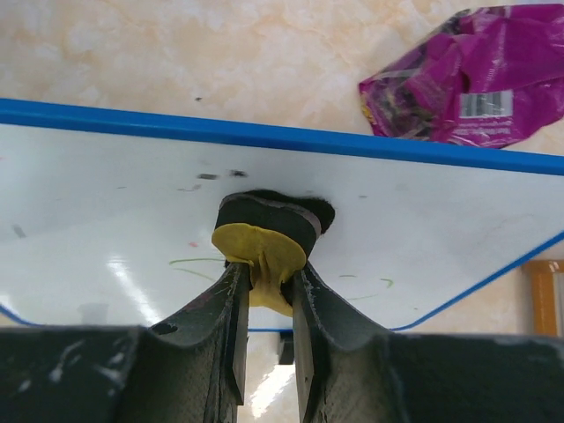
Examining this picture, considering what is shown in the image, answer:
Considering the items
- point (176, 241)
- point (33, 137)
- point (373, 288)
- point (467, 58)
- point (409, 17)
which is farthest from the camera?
point (409, 17)

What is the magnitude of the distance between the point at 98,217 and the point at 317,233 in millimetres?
86

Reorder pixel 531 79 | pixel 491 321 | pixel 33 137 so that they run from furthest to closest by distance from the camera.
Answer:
pixel 491 321 > pixel 531 79 > pixel 33 137

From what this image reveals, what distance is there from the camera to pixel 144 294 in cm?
20.4

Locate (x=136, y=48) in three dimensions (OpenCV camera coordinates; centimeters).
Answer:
(-12.9, -14.7, 30.3)

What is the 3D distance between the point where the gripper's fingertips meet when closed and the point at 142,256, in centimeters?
6.4

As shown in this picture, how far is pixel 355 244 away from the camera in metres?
0.15

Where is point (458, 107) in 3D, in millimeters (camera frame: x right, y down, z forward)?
(119, -72, 231)

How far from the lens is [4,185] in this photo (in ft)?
0.38

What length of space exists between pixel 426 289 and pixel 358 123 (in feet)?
0.62

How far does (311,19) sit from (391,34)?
0.276ft

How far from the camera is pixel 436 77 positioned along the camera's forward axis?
0.24m

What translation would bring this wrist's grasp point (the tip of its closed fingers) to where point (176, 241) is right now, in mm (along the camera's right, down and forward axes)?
(-43, -8, 3)

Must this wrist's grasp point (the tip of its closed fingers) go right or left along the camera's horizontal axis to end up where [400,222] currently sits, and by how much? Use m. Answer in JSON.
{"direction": "right", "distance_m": 0.051}

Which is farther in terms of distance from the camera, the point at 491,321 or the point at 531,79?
the point at 491,321

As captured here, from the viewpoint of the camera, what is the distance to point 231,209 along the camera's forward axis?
0.12 metres

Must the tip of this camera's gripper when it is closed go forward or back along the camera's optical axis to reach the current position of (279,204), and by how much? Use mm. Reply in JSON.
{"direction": "back", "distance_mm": 28}

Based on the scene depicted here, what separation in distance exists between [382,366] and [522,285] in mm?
390

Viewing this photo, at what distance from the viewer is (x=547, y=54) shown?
0.774 ft

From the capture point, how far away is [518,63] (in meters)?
0.25

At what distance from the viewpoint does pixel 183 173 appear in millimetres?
115

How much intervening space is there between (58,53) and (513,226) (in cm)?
35.4

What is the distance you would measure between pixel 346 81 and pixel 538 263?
0.25m

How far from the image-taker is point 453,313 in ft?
1.07

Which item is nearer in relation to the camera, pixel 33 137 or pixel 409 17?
pixel 33 137

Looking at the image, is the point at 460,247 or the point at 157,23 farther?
the point at 157,23

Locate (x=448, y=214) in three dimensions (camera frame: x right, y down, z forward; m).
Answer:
(0.064, 0.000, 0.133)
